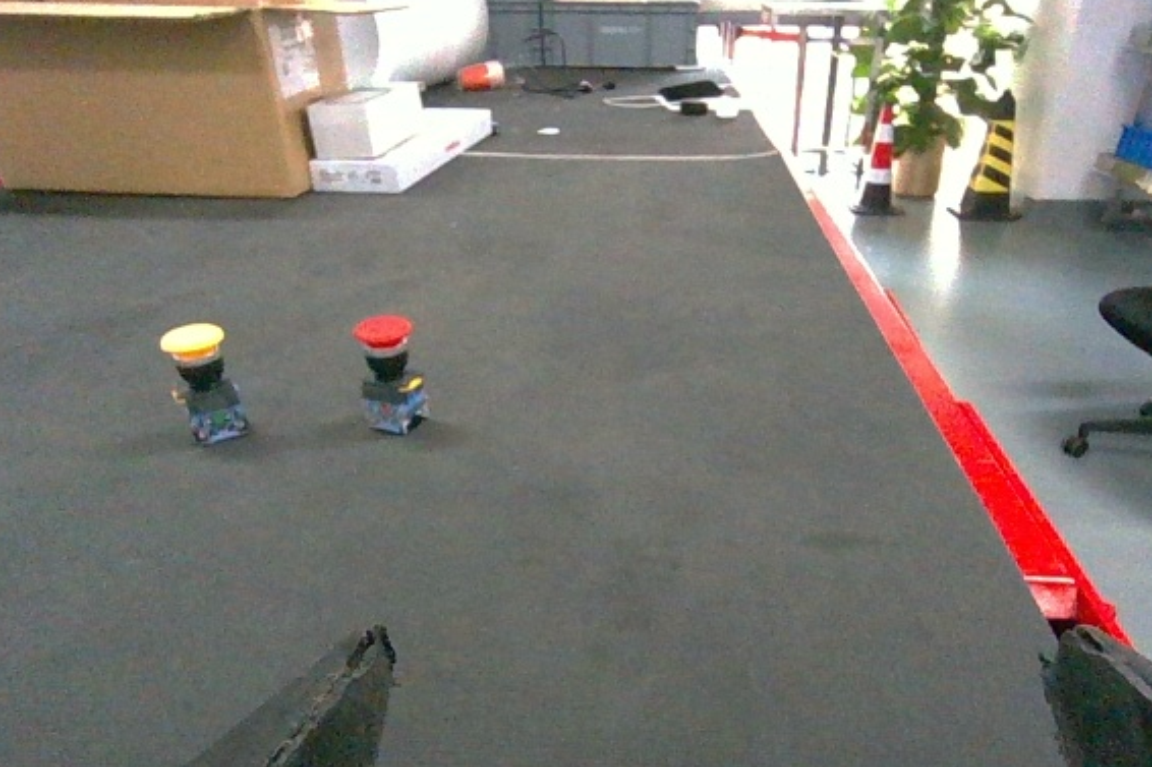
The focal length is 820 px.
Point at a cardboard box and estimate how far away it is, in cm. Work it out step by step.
Location: (363, 123)
Edges: (362, 91), (372, 157)
Size in the image = √((372 - 362)² + (157 - 91)²) = 67 px
Real size ≈ 9.7 cm
Depth = focal length × real size / size in the image = 820 × 9.7 / 67 = 118.7 cm
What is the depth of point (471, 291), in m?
0.867
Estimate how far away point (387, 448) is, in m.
0.575
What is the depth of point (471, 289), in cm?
87.3
